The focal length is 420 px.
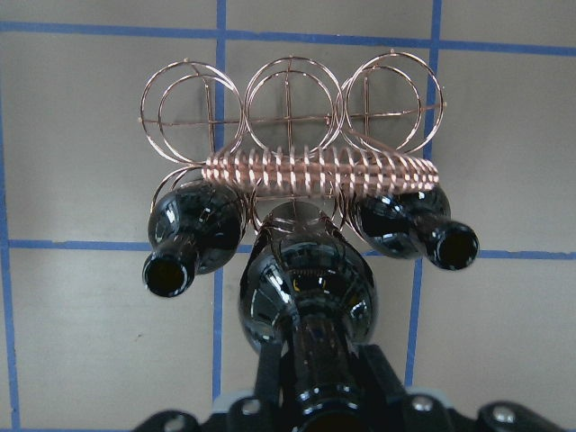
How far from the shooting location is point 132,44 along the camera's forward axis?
1.468 ft

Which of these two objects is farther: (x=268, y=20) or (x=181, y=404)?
(x=181, y=404)

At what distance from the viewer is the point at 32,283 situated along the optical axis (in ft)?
1.577

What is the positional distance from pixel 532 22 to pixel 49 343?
668 mm

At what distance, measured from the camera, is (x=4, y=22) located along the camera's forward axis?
43.8cm

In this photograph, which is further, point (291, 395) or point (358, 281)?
point (358, 281)

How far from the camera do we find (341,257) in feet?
0.674

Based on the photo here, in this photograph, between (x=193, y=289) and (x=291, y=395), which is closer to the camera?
(x=291, y=395)

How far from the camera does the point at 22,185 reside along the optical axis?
18.28 inches

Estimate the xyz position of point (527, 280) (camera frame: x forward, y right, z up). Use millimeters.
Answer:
(508, 287, -82)

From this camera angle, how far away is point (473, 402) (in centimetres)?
52.9

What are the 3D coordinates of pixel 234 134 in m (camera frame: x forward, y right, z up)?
(0.465, -0.066, 0.088)

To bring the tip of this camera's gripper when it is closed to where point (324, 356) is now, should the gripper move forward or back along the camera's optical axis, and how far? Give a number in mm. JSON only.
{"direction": "back", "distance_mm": 21}

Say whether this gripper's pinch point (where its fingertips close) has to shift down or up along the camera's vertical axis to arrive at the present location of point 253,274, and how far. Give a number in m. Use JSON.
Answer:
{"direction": "up", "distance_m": 0.029}

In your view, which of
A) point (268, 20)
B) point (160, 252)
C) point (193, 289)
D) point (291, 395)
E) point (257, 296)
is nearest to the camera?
point (291, 395)

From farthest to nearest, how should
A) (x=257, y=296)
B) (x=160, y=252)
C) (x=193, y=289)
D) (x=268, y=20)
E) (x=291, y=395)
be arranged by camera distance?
(x=193, y=289) > (x=268, y=20) > (x=160, y=252) > (x=257, y=296) > (x=291, y=395)

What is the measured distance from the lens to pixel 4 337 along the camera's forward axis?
0.488 m

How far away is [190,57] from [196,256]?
11.43 inches

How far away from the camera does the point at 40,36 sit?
0.442 m

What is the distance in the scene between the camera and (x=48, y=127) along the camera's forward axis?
1.496 feet

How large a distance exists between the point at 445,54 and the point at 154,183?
357 mm

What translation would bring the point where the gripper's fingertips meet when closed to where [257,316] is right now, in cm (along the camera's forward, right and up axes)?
(4.1, -2.8, 1.0)

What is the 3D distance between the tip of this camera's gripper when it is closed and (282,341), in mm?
19

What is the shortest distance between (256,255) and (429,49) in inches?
13.69

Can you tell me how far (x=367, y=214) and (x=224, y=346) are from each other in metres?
0.271

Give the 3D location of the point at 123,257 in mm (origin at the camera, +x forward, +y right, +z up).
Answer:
(481, -196, -52)

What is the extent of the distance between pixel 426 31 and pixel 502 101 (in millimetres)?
119
